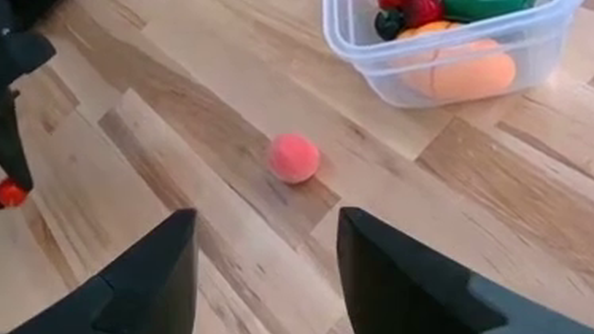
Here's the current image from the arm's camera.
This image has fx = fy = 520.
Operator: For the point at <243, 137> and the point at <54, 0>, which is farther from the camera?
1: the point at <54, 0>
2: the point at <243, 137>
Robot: 1
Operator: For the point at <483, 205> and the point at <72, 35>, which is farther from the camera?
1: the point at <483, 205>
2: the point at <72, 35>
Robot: 2
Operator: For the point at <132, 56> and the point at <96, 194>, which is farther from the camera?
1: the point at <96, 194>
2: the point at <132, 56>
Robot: 2
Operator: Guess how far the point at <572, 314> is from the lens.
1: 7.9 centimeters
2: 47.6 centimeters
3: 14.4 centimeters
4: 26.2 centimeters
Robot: 4
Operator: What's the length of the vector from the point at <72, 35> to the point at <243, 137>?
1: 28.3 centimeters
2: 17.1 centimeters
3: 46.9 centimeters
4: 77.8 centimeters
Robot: 1
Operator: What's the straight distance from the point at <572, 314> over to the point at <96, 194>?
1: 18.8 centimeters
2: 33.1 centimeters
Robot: 2
